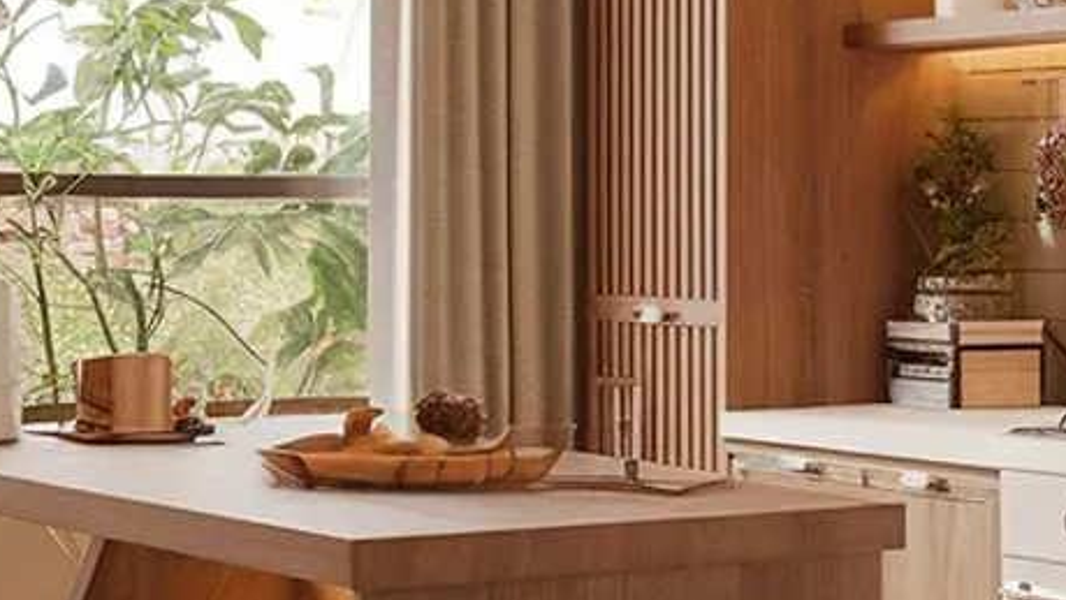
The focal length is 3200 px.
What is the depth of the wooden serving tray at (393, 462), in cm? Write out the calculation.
Opposite edges: (261, 458), (557, 466)
Real size ≈ 35.1 cm
Apparent size = √((557 − 261)² + (466 − 458)²) = 296 px
Depth = focal length × real size / apparent size = 3200 × 35.1 / 296 = 379.5 cm
